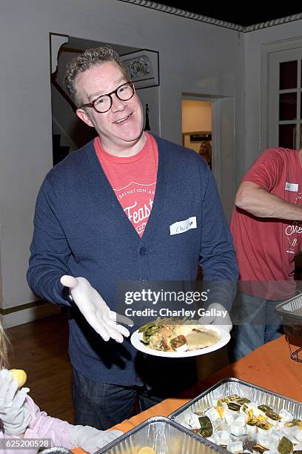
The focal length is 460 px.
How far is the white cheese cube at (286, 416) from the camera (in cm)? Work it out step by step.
Endpoints: (279, 415), (292, 415)
Real size ≈ 3.3 cm
Size in the image = 292 − 279 = 13 px
Distance = focal length × real size ÷ size in the image = 460 × 3.3 ÷ 13 = 116.8 cm
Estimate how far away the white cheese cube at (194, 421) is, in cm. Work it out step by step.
Endpoints: (194, 413), (194, 429)
Real size ≈ 4.0 cm
Size in the image = 429 − 413 = 16 px
Distance = focal length × real size ÷ size in the image = 460 × 4.0 ÷ 16 = 115.0 cm
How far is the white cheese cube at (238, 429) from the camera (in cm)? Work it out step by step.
Endpoints: (230, 429), (245, 429)
Real size ≈ 3.6 cm
Size in the image = 245 − 230 = 15 px
Distance = focal length × real size ÷ size in the image = 460 × 3.6 ÷ 15 = 110.4 cm
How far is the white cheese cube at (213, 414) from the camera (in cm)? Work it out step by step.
Endpoints: (208, 409), (217, 420)
Real size ≈ 3.7 cm
Size in the image = √((217 − 208)² + (420 − 409)²) = 14 px
Distance = focal length × real size ÷ size in the image = 460 × 3.7 ÷ 14 = 121.6 cm
